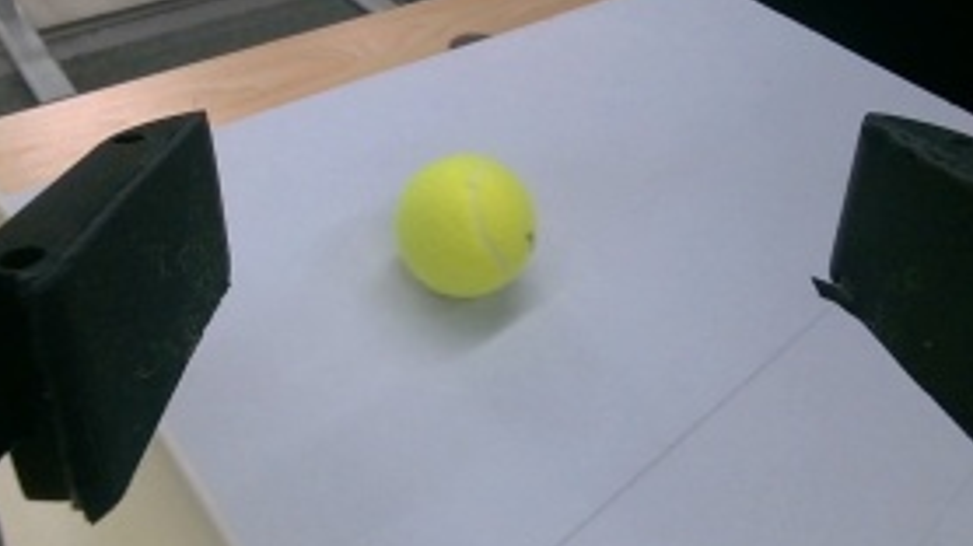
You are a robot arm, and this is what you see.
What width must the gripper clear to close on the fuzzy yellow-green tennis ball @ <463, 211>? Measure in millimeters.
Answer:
61
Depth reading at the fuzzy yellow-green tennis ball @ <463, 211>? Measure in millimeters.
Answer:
328
